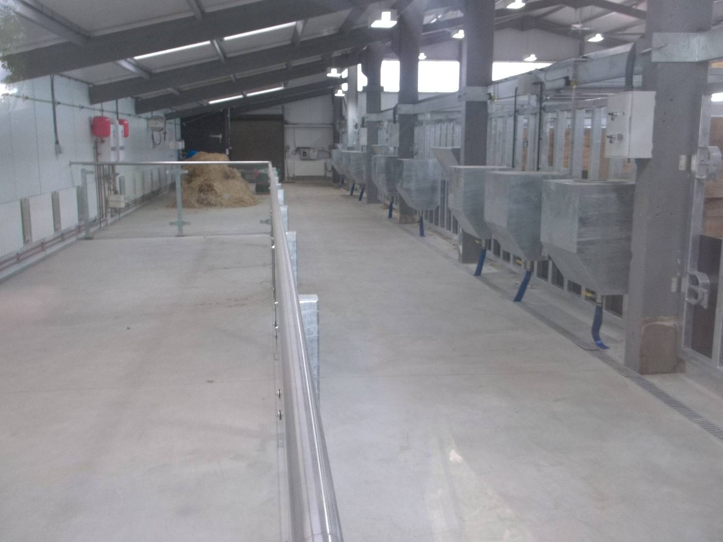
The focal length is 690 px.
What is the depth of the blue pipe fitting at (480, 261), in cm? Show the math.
Edges: (484, 248), (476, 276)
Actual span: about 33.3 cm
Span in the image = sqrt((484 - 476)^2 + (276 - 248)^2) = 29 px
Distance from the camera = focal length * actual span / span in the image = 690 * 33.3 / 29 = 792.3 cm
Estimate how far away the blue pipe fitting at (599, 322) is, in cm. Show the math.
Edges: (597, 302), (602, 349)
Actual span: about 35.7 cm
Span in the image = sqrt((602 - 597)^2 + (349 - 302)^2) = 47 px
Distance from the camera = focal length * actual span / span in the image = 690 * 35.7 / 47 = 524.1 cm
